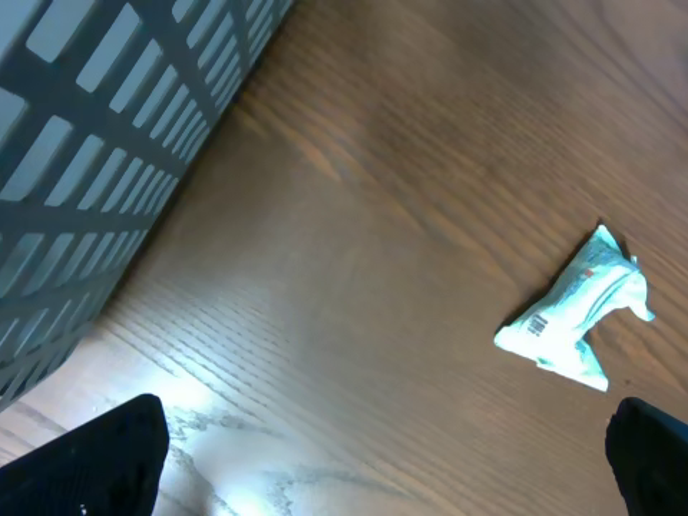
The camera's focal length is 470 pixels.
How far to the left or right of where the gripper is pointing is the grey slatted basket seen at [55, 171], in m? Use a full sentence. The off-center distance of the grey slatted basket seen at [55, 171] from the gripper centerline is 0.101m left.
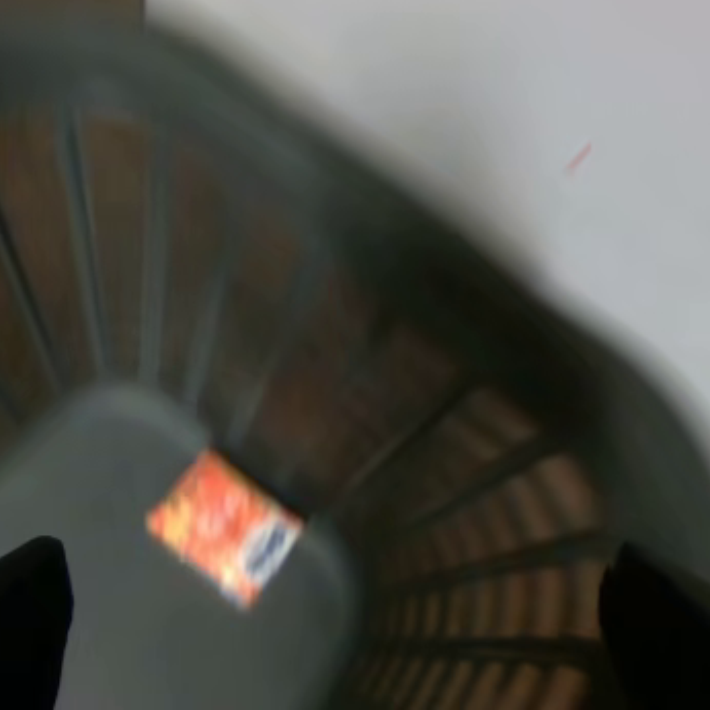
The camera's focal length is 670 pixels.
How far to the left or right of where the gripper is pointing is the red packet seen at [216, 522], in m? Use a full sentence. The off-center distance of the red packet seen at [216, 522] from the gripper centerline is 0.071m left.
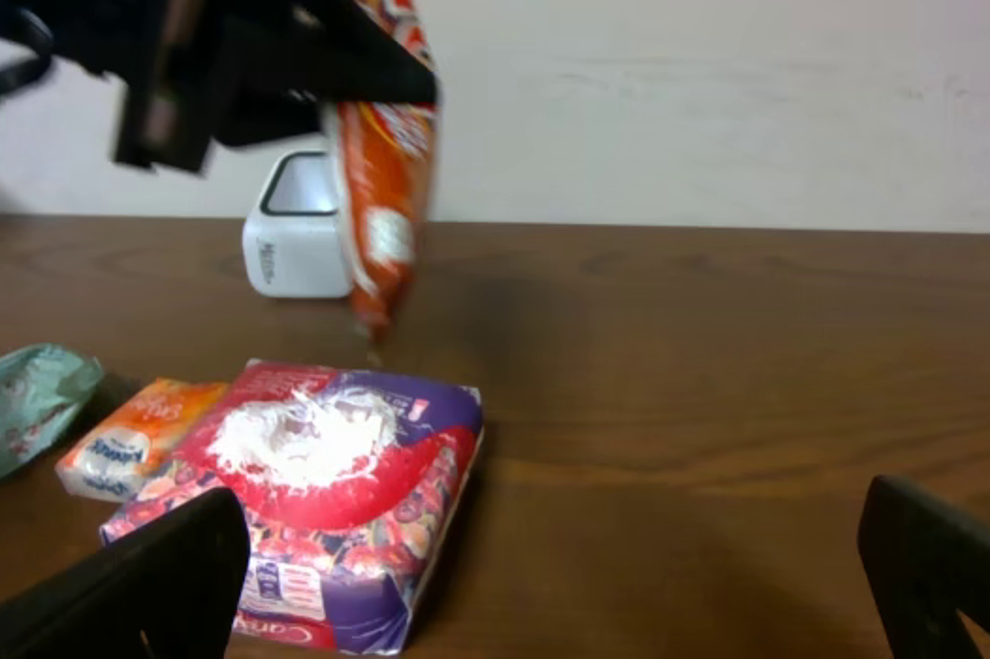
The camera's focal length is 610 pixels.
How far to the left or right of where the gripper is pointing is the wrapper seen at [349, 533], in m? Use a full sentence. The off-center distance of the wrapper seen at [349, 533] from the gripper centerline is 0.072m left.
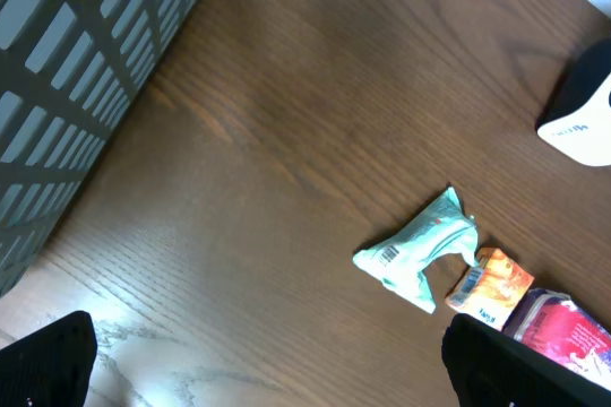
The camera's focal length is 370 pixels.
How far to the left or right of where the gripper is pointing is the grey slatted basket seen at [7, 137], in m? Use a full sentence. The off-center distance of the grey slatted basket seen at [7, 137] from the gripper centerline is 0.104m left.
